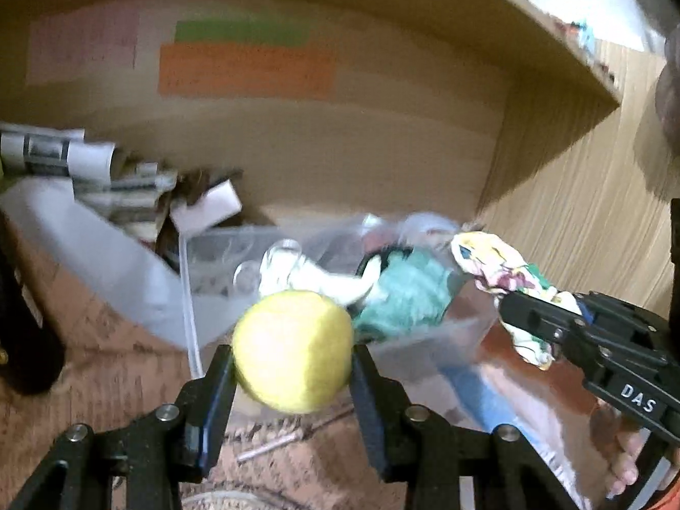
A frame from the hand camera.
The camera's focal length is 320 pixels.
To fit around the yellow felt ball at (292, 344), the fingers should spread 4.0 centimeters.
